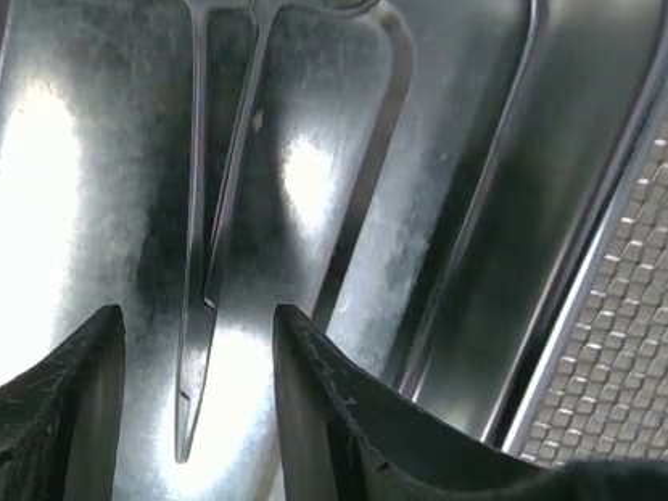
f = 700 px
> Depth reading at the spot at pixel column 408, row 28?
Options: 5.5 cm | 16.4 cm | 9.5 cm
16.4 cm
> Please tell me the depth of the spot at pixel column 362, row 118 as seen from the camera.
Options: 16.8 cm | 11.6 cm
16.8 cm
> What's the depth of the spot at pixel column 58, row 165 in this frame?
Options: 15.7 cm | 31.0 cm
15.7 cm
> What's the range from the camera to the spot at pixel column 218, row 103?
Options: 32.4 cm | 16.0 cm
16.0 cm
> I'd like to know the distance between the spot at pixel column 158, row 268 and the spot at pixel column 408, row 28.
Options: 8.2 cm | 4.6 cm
8.2 cm
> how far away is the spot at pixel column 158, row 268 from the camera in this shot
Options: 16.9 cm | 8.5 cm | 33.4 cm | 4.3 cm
16.9 cm
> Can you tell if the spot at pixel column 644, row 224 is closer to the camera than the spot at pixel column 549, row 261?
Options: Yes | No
No
